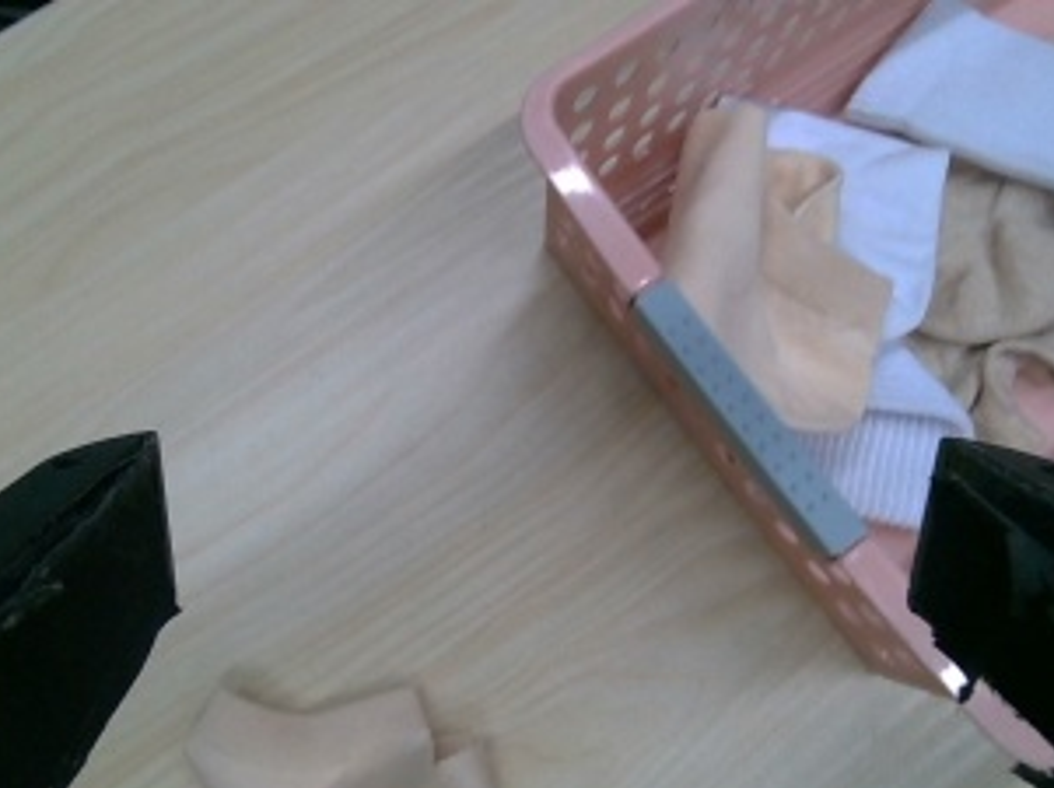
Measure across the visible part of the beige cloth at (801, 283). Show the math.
True span ≈ 9.4 cm
Edges: (687, 138), (871, 372)
Apparent span = √((871 - 687)² + (372 - 138)²) = 298 px
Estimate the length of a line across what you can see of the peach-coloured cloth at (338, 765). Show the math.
True span ≈ 9.7 cm
Edges: (194, 765), (488, 765)
Apparent span = 488 - 194 = 294 px
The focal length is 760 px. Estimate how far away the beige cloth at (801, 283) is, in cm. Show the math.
Distance = focal length × true span / apparent span = 760 × 9.4 / 298 = 24.0 cm
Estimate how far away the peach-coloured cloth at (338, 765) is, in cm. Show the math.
Distance = focal length × true span / apparent span = 760 × 9.7 / 294 = 25.1 cm
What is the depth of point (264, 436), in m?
0.27
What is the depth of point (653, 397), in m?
0.27
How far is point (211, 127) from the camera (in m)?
0.30
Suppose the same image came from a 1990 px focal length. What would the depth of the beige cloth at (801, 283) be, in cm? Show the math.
Distance = focal length × true span / apparent span = 1990 × 9.4 / 298 = 62.8 cm
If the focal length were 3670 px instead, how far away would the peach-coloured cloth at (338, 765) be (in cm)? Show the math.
Distance = focal length × true span / apparent span = 3670 × 9.7 / 294 = 121.1 cm
